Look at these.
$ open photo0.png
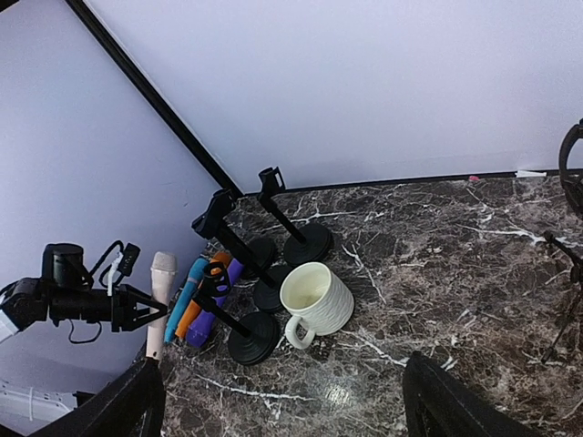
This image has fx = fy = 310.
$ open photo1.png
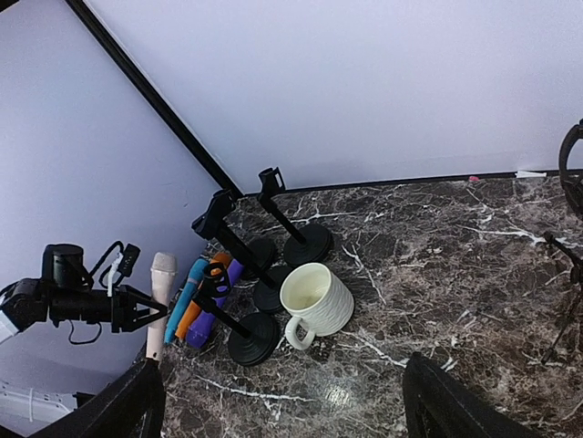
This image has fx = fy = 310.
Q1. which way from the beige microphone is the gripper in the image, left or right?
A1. right

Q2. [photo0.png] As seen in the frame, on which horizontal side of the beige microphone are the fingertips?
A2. right

